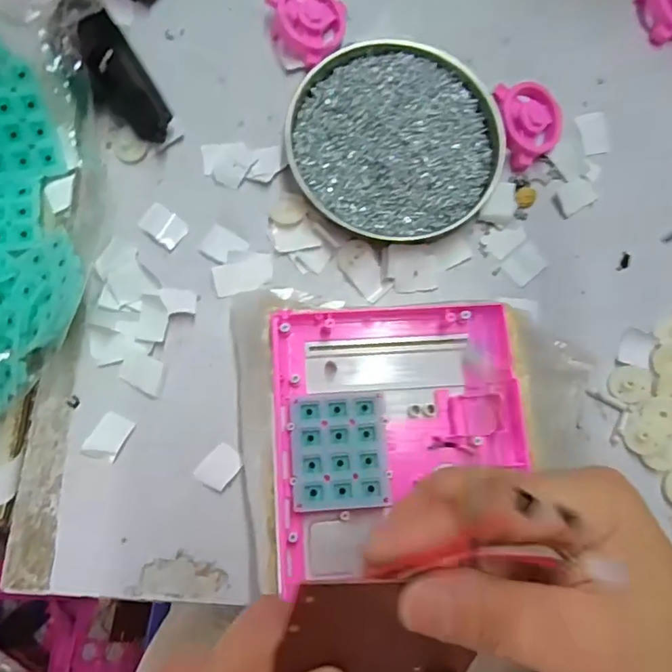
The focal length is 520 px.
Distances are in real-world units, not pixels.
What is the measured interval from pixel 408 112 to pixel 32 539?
13.52 inches

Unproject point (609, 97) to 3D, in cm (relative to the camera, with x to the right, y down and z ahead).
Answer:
(19.5, -17.0, 37.0)

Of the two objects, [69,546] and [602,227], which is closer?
[69,546]

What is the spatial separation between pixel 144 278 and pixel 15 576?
18.4 cm

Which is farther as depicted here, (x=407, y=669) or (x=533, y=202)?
(x=533, y=202)

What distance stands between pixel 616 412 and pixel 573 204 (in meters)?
0.142

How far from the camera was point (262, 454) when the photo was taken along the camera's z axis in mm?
275

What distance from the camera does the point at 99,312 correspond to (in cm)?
32.0

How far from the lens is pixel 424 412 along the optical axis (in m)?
0.292

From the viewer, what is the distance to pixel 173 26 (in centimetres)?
36.0

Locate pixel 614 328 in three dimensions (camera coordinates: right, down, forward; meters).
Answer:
(0.183, -0.005, 0.341)

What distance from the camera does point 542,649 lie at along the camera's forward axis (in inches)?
5.75

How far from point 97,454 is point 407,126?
0.279 m

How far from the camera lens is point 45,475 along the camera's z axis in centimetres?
30.1

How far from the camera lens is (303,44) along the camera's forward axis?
351 millimetres

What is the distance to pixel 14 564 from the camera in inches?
11.45

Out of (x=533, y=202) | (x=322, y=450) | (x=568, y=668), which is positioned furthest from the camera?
(x=533, y=202)

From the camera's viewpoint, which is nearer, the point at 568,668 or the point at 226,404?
the point at 568,668

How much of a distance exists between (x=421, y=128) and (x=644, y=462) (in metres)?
0.254

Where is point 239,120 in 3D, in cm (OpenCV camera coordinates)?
(-6.5, -14.5, 35.0)

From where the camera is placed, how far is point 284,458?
276 mm

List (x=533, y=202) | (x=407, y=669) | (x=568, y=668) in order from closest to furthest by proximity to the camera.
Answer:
(x=568, y=668), (x=407, y=669), (x=533, y=202)

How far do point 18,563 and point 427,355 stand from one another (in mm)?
258
